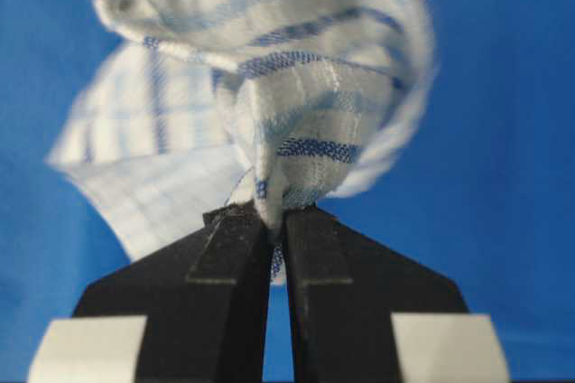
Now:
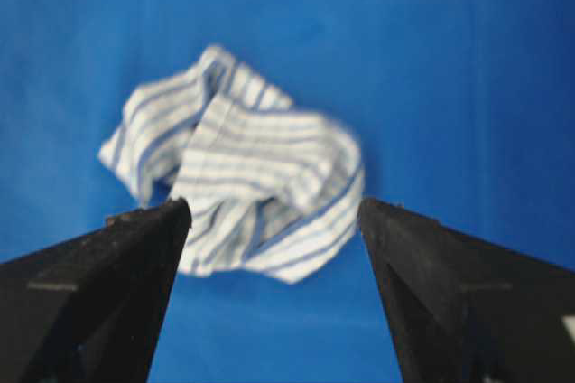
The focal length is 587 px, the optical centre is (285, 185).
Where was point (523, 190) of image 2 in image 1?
out of view
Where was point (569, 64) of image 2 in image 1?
out of view
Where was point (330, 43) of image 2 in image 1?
out of view
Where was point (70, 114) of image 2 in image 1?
[67, 43]
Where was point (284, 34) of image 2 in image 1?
out of view
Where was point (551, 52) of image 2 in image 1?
out of view
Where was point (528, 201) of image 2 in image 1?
out of view
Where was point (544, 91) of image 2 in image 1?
out of view
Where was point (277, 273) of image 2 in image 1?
hidden
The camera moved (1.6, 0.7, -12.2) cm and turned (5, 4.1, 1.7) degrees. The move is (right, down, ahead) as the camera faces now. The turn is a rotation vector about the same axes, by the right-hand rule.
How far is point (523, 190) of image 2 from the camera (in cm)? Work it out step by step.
Same point in image 1: out of view, so can't triangulate
Estimated depth: about 47.8 cm
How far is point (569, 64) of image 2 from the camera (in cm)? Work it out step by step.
Same point in image 1: out of view, so can't triangulate
Estimated depth: about 50.2 cm
